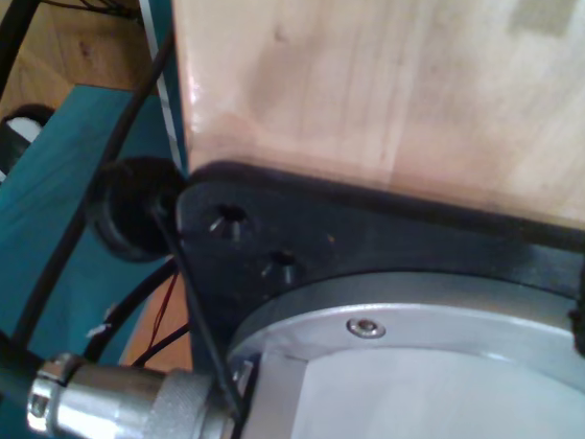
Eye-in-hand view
distance from camera to the spot at <281, 188>	0.127 m
straight-line distance the spot at <281, 188> to the spot at <275, 299>	0.038 m
measured depth of the spot at <470, 24>	0.099 m
the spot at <264, 264> camera depth	0.147 m
